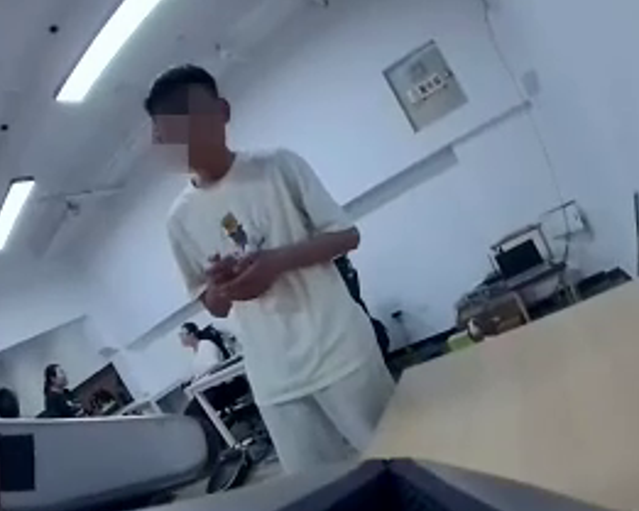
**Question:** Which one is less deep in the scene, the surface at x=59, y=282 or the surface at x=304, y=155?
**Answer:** surface at x=304, y=155

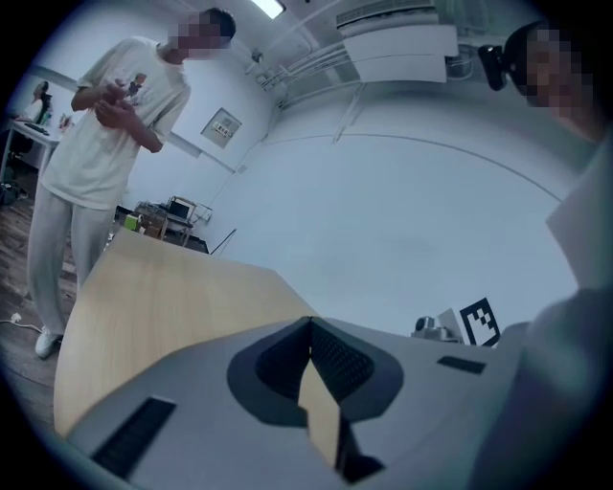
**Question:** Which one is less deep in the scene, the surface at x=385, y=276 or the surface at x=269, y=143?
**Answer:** surface at x=385, y=276

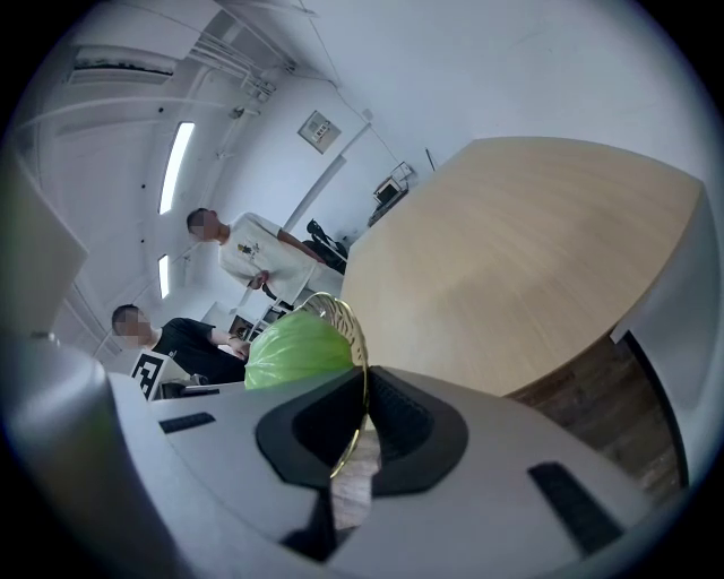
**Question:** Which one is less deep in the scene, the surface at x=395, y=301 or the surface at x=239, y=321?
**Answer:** surface at x=395, y=301

